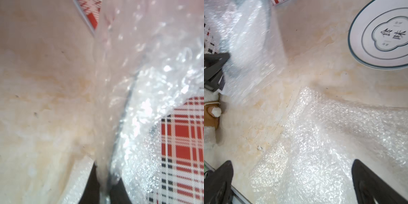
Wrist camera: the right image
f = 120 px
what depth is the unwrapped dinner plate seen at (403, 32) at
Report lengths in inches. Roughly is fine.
12in

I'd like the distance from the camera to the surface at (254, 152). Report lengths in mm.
401mm

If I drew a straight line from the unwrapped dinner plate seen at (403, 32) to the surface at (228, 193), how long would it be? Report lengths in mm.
398mm

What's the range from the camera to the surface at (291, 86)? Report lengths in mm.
389mm

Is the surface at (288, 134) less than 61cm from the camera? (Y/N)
Y

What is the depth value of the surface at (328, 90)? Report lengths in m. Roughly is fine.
0.34m

